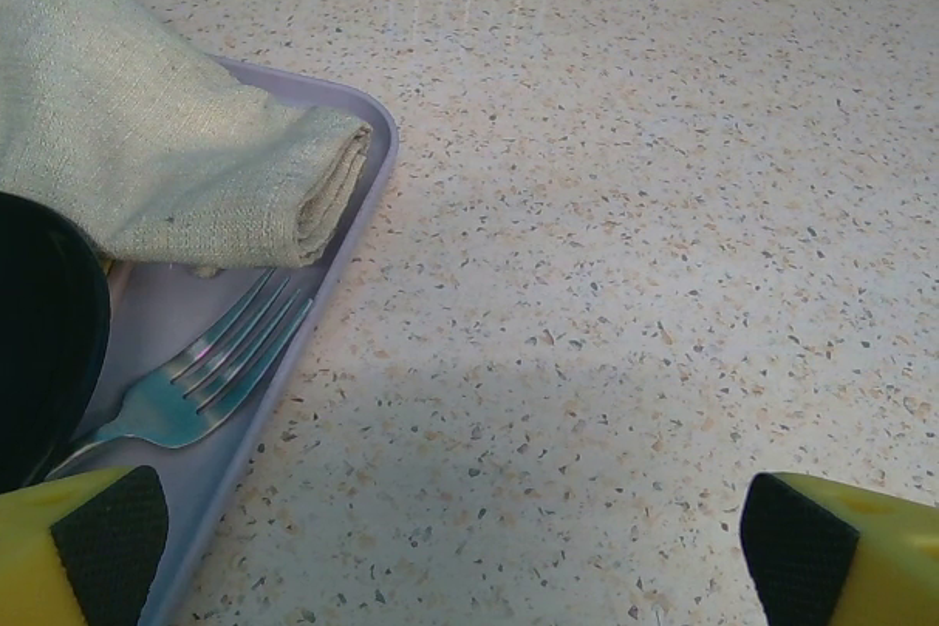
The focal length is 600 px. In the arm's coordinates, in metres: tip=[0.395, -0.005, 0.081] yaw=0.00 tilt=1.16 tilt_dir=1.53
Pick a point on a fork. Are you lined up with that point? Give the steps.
Fork: at (212, 368)
Where the gripper would land, going straight down: (425, 602)
Error right in the image ~ -0.063 m
Error up in the image ~ 0.056 m
Image right, in the arm's axes = (cos(yaw), sin(yaw)) = (cos(0.00), sin(0.00)) = (1.000, 0.000)
Image up, in the arm's axes = (-sin(yaw), cos(yaw)) = (0.000, 1.000)
Move = error right * image right + error up * image up = -0.063 * (1.000, 0.000) + 0.056 * (0.000, 1.000) = (-0.063, 0.056) m
Goal = tip + move = (0.395, -0.005) + (-0.063, 0.056) = (0.332, 0.051) m
Length of the move = sqrt((-0.063)**2 + 0.056**2) = 0.084 m
Lined up (within 0.02 m)? 0.084 >= 0.02, so no
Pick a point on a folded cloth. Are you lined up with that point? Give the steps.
Folded cloth: at (135, 129)
Where the gripper would land, going straight down: (425, 602)
Error right in the image ~ -0.101 m
Error up in the image ~ 0.128 m
Image right, in the arm's axes = (cos(yaw), sin(yaw)) = (cos(0.00), sin(0.00)) = (1.000, 0.000)
Image up, in the arm's axes = (-sin(yaw), cos(yaw)) = (0.000, 1.000)
Move = error right * image right + error up * image up = -0.101 * (1.000, 0.000) + 0.128 * (0.000, 1.000) = (-0.101, 0.128) m
Goal = tip + move = (0.395, -0.005) + (-0.101, 0.128) = (0.294, 0.123) m
Length of the move = sqrt((-0.101)**2 + 0.128**2) = 0.163 m
Lined up (within 0.02 m)? 0.163 >= 0.02, so no
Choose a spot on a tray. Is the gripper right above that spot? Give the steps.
Tray: at (387, 144)
Where the gripper would land, going straight down: (425, 602)
Error right in the image ~ -0.021 m
Error up in the image ~ 0.164 m
Image right, in the arm's axes = (cos(yaw), sin(yaw)) = (cos(0.00), sin(0.00)) = (1.000, 0.000)
Image up, in the arm's axes = (-sin(yaw), cos(yaw)) = (0.000, 1.000)
Move = error right * image right + error up * image up = -0.021 * (1.000, 0.000) + 0.164 * (0.000, 1.000) = (-0.021, 0.164) m
Goal = tip + move = (0.395, -0.005) + (-0.021, 0.164) = (0.374, 0.159) m
Length of the move = sqrt((-0.021)**2 + 0.164**2) = 0.165 m
Lined up (within 0.02 m)? 0.165 >= 0.02, so no
